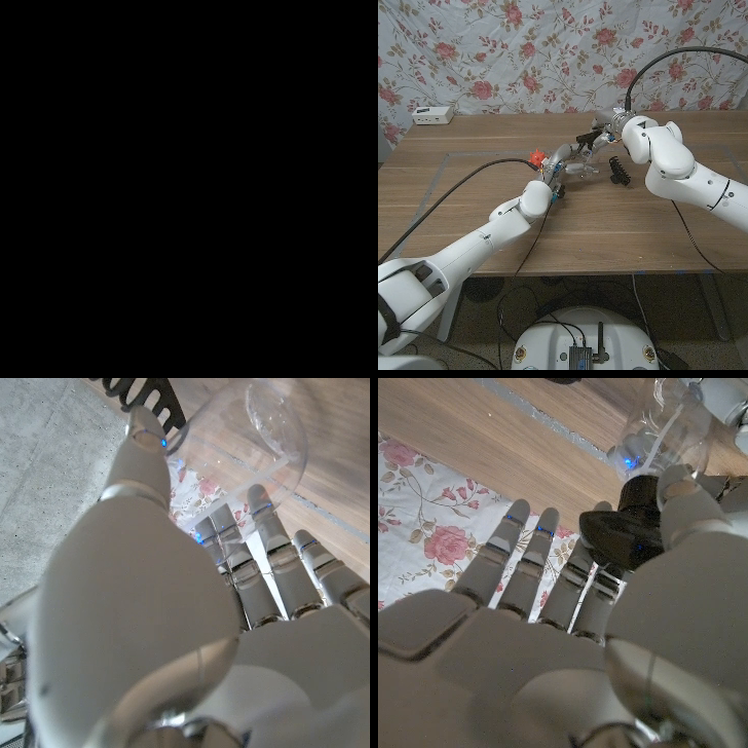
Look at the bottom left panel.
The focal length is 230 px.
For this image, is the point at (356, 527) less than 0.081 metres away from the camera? No.
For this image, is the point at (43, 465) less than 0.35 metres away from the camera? No.
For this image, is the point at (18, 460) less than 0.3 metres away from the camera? No.
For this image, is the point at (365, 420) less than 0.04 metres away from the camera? No.
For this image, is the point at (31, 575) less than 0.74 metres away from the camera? No.
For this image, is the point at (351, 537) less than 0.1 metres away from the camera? No.
